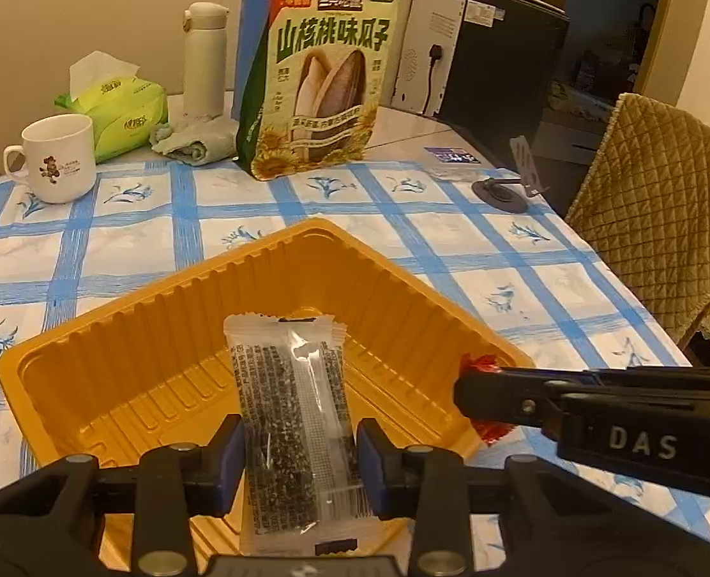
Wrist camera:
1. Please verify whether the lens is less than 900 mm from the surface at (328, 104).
yep
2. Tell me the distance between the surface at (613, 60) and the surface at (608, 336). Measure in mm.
4581 mm
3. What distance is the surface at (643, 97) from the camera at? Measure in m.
0.824 m
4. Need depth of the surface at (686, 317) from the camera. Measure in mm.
783 mm
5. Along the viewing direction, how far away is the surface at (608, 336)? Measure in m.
0.457 m
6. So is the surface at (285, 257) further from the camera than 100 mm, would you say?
yep
